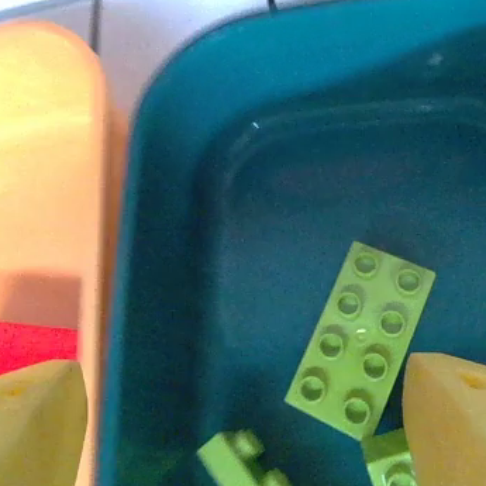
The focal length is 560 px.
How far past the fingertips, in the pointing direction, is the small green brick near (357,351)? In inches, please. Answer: 3.1 inches
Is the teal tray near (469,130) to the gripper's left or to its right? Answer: Right
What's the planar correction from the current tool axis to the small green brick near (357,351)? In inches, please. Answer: 1.7 inches to the right and 2.7 inches down
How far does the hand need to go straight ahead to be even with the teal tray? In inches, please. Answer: 5.9 inches
